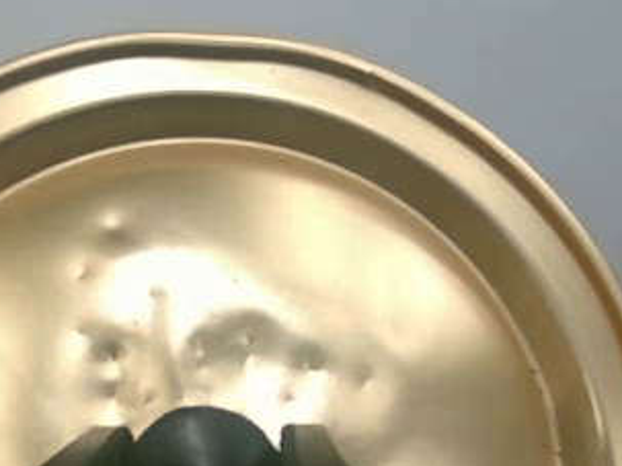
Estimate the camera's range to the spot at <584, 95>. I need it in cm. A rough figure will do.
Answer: The distance from the camera to the spot at <584, 95> is 37 centimeters.
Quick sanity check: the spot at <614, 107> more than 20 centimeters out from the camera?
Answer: Yes.
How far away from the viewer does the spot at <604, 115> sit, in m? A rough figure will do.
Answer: Along the camera's viewing axis, the spot at <604, 115> is 0.37 meters out.
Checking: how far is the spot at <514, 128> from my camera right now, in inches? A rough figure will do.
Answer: The range from the camera to the spot at <514, 128> is 14 inches.
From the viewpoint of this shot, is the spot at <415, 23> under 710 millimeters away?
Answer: Yes.
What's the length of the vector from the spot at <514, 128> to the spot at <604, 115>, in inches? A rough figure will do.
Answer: As the crow flies, the spot at <514, 128> to the spot at <604, 115> is 2 inches.
